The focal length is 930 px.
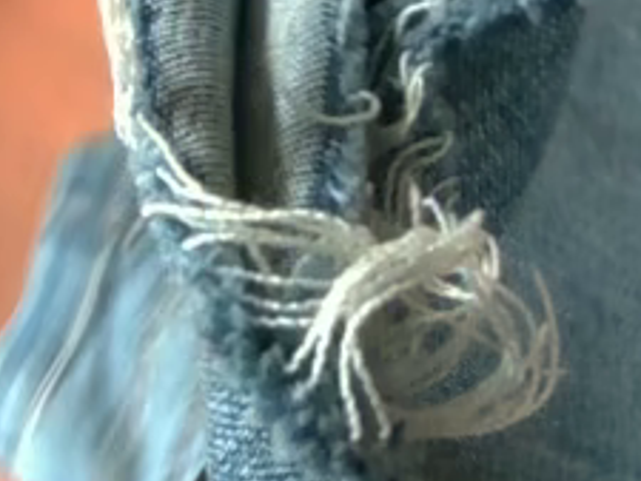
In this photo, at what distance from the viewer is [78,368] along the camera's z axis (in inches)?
17.21

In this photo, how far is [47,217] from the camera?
485mm

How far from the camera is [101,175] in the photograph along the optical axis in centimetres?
47.0

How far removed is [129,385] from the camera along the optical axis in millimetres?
423

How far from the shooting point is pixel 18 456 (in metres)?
0.441

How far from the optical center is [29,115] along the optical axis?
0.528 metres

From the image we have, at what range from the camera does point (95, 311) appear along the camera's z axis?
44.2 centimetres

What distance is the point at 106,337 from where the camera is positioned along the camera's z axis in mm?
435

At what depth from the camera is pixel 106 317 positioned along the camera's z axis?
17.28 inches
